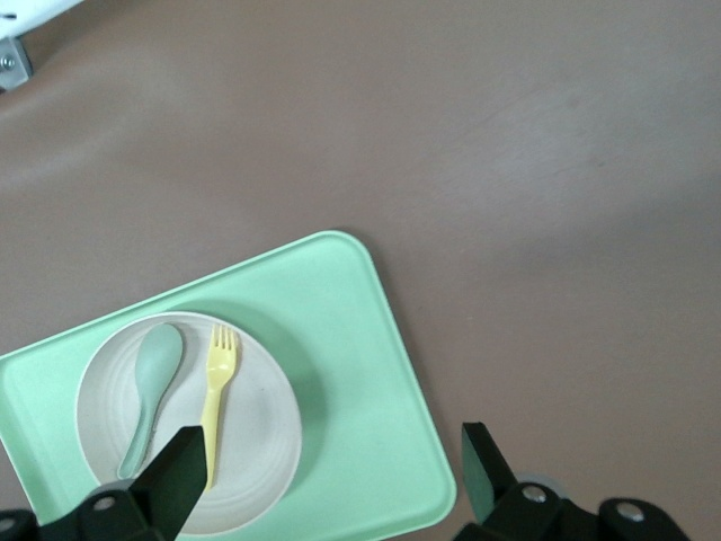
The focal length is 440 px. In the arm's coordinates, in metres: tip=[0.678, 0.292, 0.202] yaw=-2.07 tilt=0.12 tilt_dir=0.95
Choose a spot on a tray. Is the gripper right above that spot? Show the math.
Tray: at (374, 479)
Spot straight below the gripper: (377, 320)
Gap right in the picture ≈ -0.004 m
Gap up in the picture ≈ -0.141 m
Picture right, in the arm's axes = (cos(yaw), sin(yaw)) = (cos(-2.07), sin(-2.07)) = (-0.479, -0.878)
Picture up, in the arm's axes = (-sin(yaw), cos(yaw)) = (0.878, -0.479)
Move = gap right × picture right + gap up × picture up = -0.004 × (-0.479, -0.878) + (-0.141) × (0.878, -0.479) = (-0.122, 0.071) m
New position = tip + move = (0.678, 0.292) + (-0.122, 0.071) = (0.556, 0.363) m
Distance to move = √((-0.122)² + 0.071²) = 0.141 m
Lined up (within 0.02 m)? 0.141 ≥ 0.02, so no
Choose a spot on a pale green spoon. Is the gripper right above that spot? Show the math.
Pale green spoon: at (161, 346)
Spot straight below the gripper: (377, 320)
Gap right in the picture ≈ -0.177 m
Gap up in the picture ≈ -0.019 m
Picture right, in the arm's axes = (cos(yaw), sin(yaw)) = (cos(-2.07), sin(-2.07)) = (-0.479, -0.878)
Picture up, in the arm's axes = (-sin(yaw), cos(yaw)) = (0.878, -0.479)
Move = gap right × picture right + gap up × picture up = -0.177 × (-0.479, -0.878) + (-0.019) × (0.878, -0.479) = (0.068, 0.165) m
New position = tip + move = (0.678, 0.292) + (0.068, 0.165) = (0.746, 0.457) m
Distance to move = √(0.068² + 0.165²) = 0.178 m
Lined up (within 0.02 m)? 0.178 ≥ 0.02, so no
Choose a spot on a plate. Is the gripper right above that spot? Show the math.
Plate: at (259, 427)
Spot straight below the gripper: (377, 320)
Gap right in the picture ≈ -0.104 m
Gap up in the picture ≈ -0.096 m
Picture right, in the arm's axes = (cos(yaw), sin(yaw)) = (cos(-2.07), sin(-2.07)) = (-0.479, -0.878)
Picture up, in the arm's axes = (-sin(yaw), cos(yaw)) = (0.878, -0.479)
Move = gap right × picture right + gap up × picture up = -0.104 × (-0.479, -0.878) + (-0.096) × (0.878, -0.479) = (-0.034, 0.137) m
New position = tip + move = (0.678, 0.292) + (-0.034, 0.137) = (0.644, 0.429) m
Distance to move = √((-0.034)² + 0.137²) = 0.141 m
Lined up (within 0.02 m)? 0.141 ≥ 0.02, so no
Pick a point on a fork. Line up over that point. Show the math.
Fork: at (223, 349)
Spot straight below the gripper: (377, 320)
Gap right in the picture ≈ -0.130 m
Gap up in the picture ≈ -0.025 m
Picture right, in the arm's axes = (cos(yaw), sin(yaw)) = (cos(-2.07), sin(-2.07)) = (-0.479, -0.878)
Picture up, in the arm's axes = (-sin(yaw), cos(yaw)) = (0.878, -0.479)
Move = gap right × picture right + gap up × picture up = -0.130 × (-0.479, -0.878) + (-0.025) × (0.878, -0.479) = (0.040, 0.126) m
New position = tip + move = (0.678, 0.292) + (0.040, 0.126) = (0.718, 0.418) m
Distance to move = √(0.040² + 0.126²) = 0.132 m
Lined up before the move (within 0.02 m)? 0.132 ≥ 0.02, so no
